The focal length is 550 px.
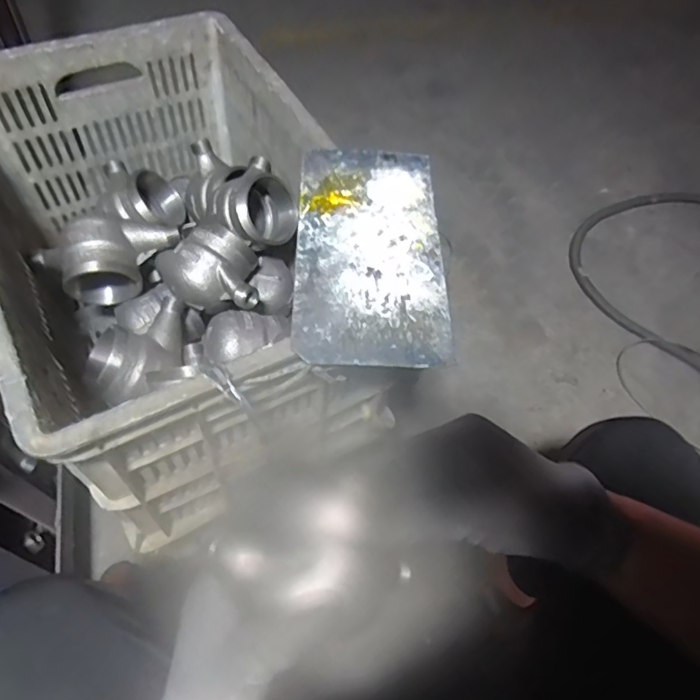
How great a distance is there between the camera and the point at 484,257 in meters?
1.144

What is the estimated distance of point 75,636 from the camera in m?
0.377

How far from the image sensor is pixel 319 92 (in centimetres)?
139.8

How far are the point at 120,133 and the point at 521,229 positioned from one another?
2.783 feet

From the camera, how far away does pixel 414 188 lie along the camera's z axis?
49.4 cm

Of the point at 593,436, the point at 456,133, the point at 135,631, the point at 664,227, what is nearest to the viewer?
the point at 135,631

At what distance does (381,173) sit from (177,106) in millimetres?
336

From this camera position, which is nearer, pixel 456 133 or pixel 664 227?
pixel 664 227

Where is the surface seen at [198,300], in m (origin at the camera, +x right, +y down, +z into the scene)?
(-0.160, -0.052, 0.577)

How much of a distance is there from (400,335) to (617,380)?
75.9 centimetres

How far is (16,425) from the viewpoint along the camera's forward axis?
0.346 metres

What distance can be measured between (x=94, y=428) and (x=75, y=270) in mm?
281

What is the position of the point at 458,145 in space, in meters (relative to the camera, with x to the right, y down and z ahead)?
(0.261, -0.490, 1.309)

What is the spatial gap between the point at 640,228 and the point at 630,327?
0.257 metres

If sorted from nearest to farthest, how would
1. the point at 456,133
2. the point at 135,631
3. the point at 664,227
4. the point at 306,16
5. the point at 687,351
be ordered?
the point at 135,631 → the point at 687,351 → the point at 664,227 → the point at 456,133 → the point at 306,16

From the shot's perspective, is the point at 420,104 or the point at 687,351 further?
the point at 420,104

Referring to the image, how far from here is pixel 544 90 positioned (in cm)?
150.8

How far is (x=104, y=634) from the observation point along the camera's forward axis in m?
0.393

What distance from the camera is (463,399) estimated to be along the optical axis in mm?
948

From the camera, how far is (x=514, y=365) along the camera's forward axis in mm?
1018

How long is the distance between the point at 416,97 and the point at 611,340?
76.7 cm

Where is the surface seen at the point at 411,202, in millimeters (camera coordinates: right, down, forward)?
(54, -130, 483)

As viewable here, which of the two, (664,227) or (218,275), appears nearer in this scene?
(218,275)
